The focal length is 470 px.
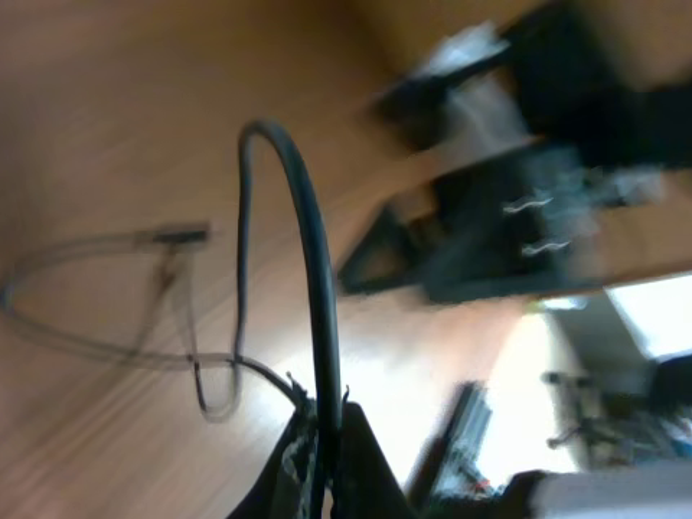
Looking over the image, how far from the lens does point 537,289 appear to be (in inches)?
8.37

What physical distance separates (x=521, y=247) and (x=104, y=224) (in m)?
0.344

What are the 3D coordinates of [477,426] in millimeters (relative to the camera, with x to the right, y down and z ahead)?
(182, 231, 649)

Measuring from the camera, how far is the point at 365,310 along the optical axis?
589 mm

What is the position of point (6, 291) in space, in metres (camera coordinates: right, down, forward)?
(-0.251, 0.024, 0.338)

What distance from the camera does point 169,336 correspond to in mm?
411

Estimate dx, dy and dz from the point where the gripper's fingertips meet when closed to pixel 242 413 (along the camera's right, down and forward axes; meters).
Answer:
(-0.095, 0.111, 0.342)

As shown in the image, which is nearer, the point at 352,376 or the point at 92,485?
the point at 92,485

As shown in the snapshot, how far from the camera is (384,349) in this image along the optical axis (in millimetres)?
592

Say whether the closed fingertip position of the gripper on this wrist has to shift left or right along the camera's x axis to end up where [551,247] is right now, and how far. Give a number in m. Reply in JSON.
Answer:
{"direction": "right", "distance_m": 0.095}

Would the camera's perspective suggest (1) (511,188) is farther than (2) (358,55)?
No

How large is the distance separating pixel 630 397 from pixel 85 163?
3.296 m

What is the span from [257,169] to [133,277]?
19.5 centimetres

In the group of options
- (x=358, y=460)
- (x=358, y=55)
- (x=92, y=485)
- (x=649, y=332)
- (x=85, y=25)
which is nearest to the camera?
(x=358, y=460)

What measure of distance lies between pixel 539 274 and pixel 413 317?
1.448ft

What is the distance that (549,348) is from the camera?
2.784 metres

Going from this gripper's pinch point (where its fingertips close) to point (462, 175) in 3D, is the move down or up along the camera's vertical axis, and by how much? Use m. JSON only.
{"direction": "up", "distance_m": 0.079}

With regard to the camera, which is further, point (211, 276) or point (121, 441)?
point (211, 276)

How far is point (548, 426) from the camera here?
2518mm

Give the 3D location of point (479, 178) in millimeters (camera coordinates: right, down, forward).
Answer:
(62, -38, 220)

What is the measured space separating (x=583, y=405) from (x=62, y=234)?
311.4 centimetres

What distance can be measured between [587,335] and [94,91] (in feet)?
9.971

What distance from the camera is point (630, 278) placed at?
0.843 metres

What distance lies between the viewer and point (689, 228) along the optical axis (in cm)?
75.4

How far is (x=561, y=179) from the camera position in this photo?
0.717ft

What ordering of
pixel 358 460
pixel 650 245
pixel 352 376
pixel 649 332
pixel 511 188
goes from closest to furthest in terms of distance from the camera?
pixel 358 460 < pixel 511 188 < pixel 352 376 < pixel 650 245 < pixel 649 332

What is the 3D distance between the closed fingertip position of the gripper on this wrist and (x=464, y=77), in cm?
22.1
